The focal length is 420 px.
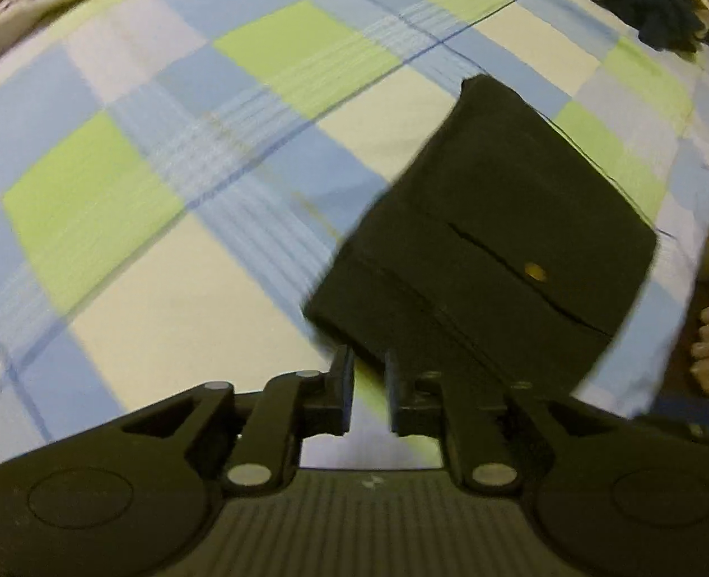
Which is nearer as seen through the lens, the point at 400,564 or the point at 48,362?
the point at 400,564

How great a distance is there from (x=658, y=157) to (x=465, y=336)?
1.401 ft

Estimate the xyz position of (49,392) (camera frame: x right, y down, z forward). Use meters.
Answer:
(-0.245, 0.088, 0.267)

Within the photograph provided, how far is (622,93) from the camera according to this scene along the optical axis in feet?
1.524

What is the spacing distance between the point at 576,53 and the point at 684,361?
1.018 metres

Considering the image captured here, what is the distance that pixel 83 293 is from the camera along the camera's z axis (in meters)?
0.299

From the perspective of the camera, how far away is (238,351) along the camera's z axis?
0.990 ft

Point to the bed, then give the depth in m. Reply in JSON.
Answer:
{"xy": [168, 210], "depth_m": 0.333}

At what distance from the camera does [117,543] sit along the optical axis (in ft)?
0.143

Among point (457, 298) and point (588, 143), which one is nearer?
point (457, 298)

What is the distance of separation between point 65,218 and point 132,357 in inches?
5.93

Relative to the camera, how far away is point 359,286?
0.807 feet

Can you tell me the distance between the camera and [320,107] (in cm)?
39.1

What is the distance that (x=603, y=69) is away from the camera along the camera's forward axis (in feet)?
1.571

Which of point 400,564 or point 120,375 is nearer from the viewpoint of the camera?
point 400,564

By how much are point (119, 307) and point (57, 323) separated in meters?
0.061

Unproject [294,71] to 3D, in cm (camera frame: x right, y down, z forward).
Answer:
(-6.5, -22.8, 40.4)

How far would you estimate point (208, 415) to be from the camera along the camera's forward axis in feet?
0.264
